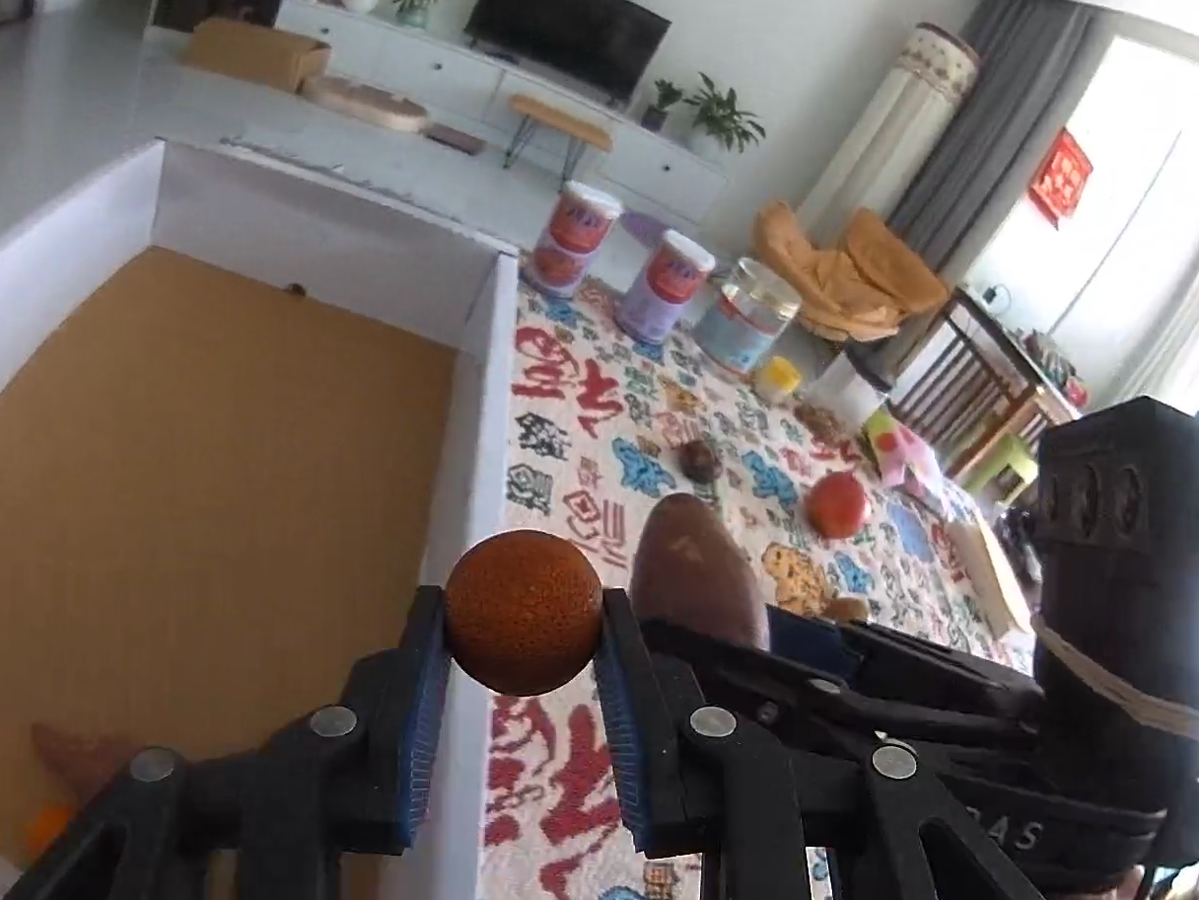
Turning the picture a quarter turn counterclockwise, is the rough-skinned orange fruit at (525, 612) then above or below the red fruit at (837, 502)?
below
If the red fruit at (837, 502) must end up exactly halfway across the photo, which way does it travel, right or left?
left
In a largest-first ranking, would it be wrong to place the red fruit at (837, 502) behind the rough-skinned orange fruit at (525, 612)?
yes
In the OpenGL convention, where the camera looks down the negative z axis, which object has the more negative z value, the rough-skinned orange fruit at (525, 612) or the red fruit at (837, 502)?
the red fruit
